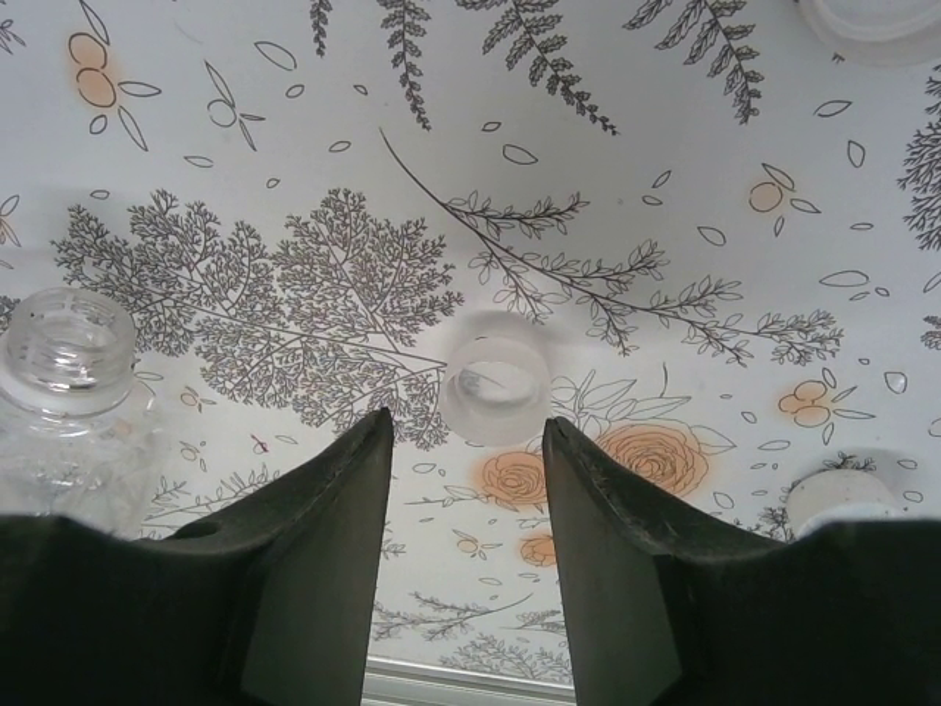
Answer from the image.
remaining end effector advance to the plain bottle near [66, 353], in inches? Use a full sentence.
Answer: Ignoring sideways offset, the plain bottle near [66, 353] is ahead of the fingertips along the tool axis by 0.3in.
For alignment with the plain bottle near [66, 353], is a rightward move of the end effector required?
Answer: No.
